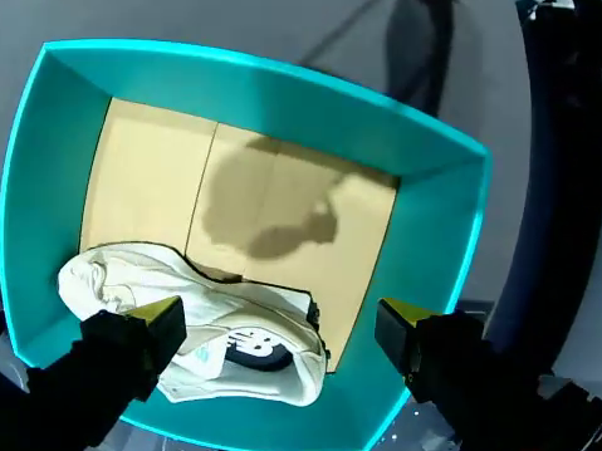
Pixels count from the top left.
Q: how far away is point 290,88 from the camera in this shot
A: Around 0.150 metres.
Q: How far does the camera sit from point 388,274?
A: Around 0.271 metres.
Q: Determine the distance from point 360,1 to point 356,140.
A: Around 0.241 metres.
